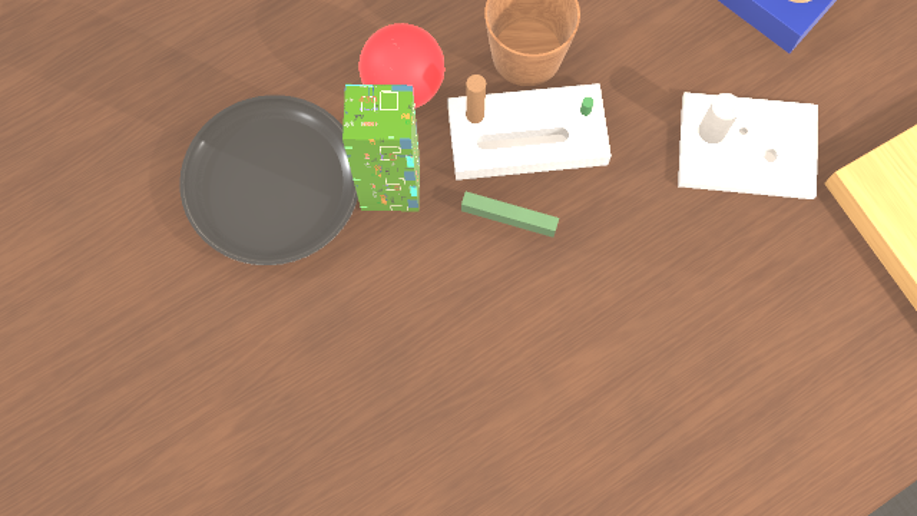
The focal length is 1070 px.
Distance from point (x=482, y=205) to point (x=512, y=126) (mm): 68
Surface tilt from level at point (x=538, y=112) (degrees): 0
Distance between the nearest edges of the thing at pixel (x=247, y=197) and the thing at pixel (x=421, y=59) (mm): 32
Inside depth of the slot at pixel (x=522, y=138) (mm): 14
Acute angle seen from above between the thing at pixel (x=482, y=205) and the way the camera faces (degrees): 73
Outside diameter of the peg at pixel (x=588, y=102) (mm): 9
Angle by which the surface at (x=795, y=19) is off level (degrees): 1
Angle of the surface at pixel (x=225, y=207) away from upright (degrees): 90
